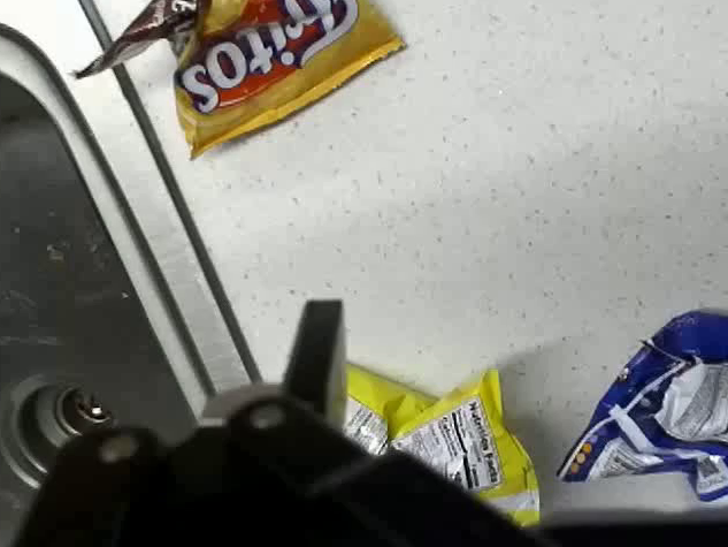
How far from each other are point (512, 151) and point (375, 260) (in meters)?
0.097

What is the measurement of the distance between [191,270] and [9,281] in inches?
4.71

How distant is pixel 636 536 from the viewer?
0.090m

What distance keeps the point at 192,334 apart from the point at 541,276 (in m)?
0.203

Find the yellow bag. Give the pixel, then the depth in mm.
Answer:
(469, 446), 428 mm

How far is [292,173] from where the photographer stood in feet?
1.485

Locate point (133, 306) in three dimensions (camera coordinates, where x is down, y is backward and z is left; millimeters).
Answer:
(19, -506, 135)

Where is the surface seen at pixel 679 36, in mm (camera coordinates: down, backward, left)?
(-117, -402, -156)

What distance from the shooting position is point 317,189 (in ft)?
1.492

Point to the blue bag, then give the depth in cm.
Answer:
[706,405], 43.8 cm

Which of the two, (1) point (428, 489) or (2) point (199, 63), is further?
(2) point (199, 63)

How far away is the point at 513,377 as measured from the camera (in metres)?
0.483

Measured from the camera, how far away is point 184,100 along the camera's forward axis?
1.339 feet

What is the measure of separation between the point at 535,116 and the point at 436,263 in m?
0.096

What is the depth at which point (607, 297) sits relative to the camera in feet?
1.503

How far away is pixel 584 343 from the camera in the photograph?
471mm

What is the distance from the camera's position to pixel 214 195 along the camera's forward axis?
0.463m

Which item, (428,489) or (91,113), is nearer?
(428,489)

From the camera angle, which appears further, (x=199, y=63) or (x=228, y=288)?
(x=228, y=288)
